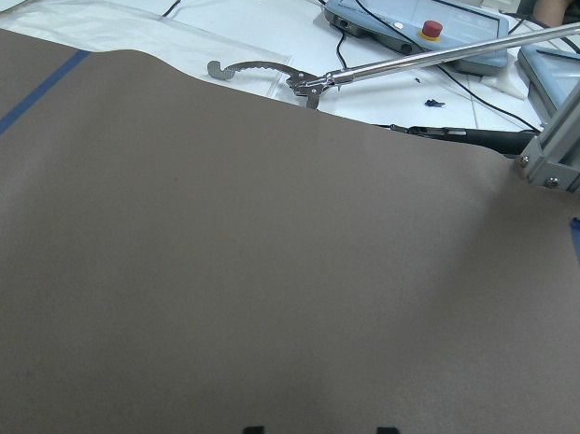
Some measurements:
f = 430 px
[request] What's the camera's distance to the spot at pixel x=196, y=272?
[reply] 24 centimeters
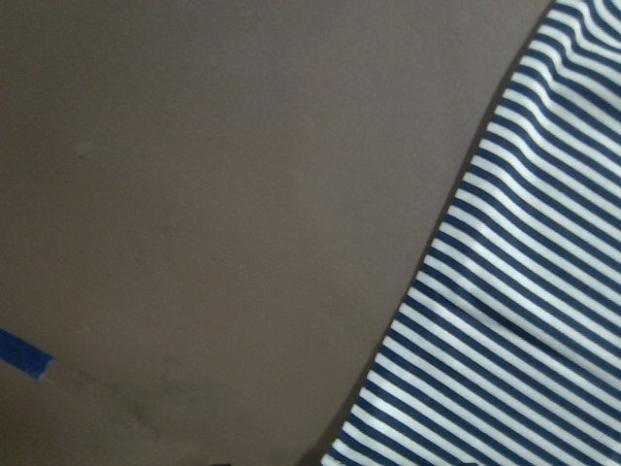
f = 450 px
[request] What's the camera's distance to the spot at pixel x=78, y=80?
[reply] 17 centimeters
